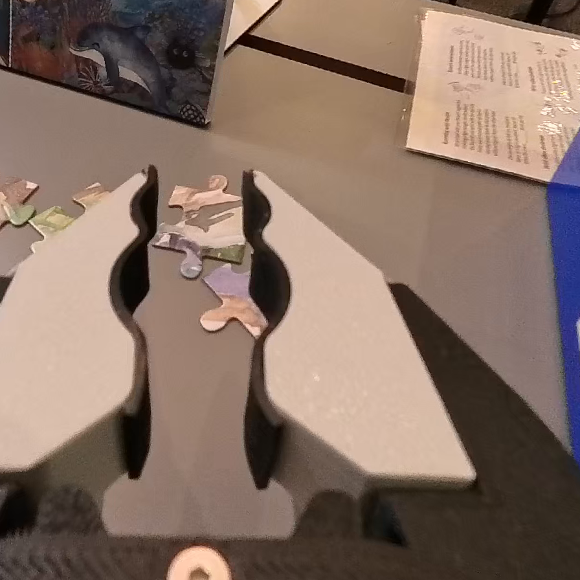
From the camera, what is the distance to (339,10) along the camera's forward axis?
17.80 inches

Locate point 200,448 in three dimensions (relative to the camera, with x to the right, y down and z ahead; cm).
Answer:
(-3.6, 5.8, 20.3)

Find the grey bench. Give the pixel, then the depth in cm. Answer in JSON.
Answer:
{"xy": [354, 178], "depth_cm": 31.3}

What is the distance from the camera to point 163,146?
30.2 cm

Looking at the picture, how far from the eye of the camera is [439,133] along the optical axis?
349 millimetres

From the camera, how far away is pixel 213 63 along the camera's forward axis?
0.29 metres

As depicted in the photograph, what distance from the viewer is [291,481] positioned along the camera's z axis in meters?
0.08

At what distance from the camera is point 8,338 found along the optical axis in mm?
77

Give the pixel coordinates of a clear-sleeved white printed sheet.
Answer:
[502,94]

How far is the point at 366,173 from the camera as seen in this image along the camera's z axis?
0.32 meters

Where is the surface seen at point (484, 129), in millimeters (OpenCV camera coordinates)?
(124, -109, 360)

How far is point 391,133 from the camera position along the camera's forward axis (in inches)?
13.63
